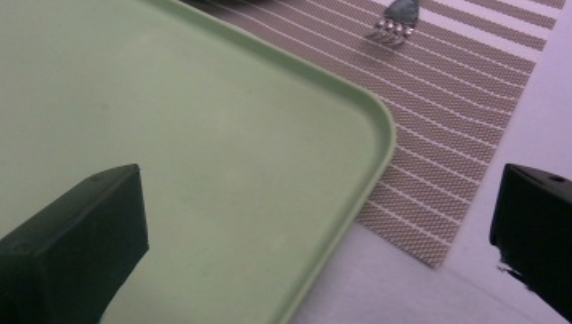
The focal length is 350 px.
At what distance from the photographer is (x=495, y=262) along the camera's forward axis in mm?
164

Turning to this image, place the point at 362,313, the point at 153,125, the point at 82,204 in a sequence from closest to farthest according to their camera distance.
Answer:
the point at 82,204
the point at 362,313
the point at 153,125

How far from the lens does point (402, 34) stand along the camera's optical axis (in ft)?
0.760

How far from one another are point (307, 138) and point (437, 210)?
0.078 m

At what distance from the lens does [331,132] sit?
19.8 centimetres

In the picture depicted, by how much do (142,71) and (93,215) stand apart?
7.37 inches

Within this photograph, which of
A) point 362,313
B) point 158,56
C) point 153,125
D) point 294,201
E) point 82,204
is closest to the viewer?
point 82,204

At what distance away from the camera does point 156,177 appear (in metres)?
0.195

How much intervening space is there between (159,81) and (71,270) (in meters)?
0.184

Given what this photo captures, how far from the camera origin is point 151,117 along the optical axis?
0.213 metres

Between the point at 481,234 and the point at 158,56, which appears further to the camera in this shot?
the point at 158,56

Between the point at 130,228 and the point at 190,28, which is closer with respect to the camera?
the point at 130,228

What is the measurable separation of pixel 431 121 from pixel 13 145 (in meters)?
0.251

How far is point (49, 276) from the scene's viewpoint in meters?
0.057

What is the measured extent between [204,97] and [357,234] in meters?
0.123

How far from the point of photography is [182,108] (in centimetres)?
21.5

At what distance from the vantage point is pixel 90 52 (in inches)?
9.58

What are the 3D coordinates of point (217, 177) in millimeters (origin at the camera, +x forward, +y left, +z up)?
(192, 37, -8)

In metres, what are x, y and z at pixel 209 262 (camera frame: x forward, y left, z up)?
(0.172, 0.037, -0.049)

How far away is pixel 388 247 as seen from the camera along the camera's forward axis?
171 mm

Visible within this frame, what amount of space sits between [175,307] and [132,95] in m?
0.134

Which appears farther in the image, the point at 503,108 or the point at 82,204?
the point at 503,108

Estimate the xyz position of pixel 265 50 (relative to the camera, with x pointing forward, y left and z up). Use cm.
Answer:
(22.1, 1.3, 7.1)
